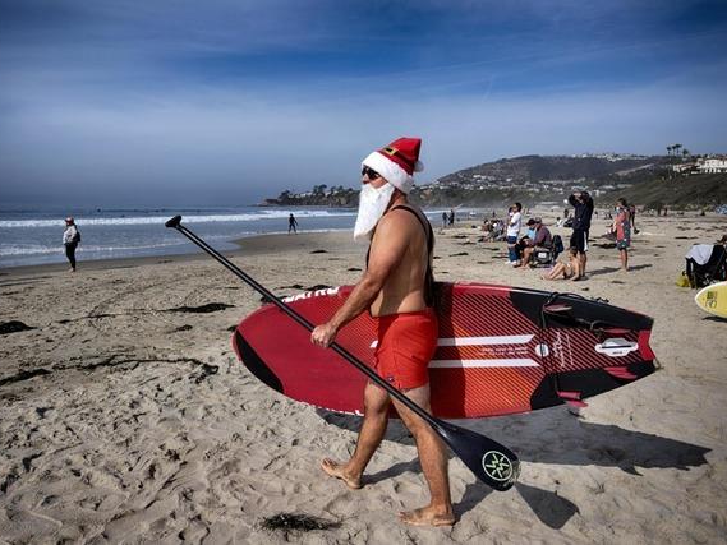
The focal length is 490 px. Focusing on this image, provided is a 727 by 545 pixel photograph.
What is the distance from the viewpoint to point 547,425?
415cm

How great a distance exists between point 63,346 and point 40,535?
428cm

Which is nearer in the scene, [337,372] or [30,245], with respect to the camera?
[337,372]

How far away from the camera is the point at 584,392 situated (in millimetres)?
3404

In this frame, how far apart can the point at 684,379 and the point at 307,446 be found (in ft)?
13.1

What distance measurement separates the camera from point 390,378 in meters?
2.75

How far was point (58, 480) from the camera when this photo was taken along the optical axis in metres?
3.15

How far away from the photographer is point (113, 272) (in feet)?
46.4

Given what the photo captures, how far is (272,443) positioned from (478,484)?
156 centimetres

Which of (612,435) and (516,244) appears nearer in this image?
(612,435)

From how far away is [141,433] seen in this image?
3839 mm

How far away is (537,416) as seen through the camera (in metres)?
4.33

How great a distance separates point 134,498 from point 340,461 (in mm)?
1381

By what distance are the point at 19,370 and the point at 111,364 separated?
37.0 inches

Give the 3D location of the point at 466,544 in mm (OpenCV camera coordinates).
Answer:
(560, 1477, 2653)

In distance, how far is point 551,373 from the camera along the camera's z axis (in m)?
3.49

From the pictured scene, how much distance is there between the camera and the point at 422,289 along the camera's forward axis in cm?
271

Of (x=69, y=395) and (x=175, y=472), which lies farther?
(x=69, y=395)

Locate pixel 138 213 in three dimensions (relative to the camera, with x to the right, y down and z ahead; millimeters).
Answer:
(-34799, -9081, 74022)

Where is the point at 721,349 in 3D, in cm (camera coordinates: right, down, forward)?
(438, 94, 609)

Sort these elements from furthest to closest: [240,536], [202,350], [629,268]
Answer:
[629,268], [202,350], [240,536]

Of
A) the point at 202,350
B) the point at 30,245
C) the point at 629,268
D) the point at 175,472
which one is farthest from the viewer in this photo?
the point at 30,245

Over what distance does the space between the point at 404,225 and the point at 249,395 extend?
286 cm
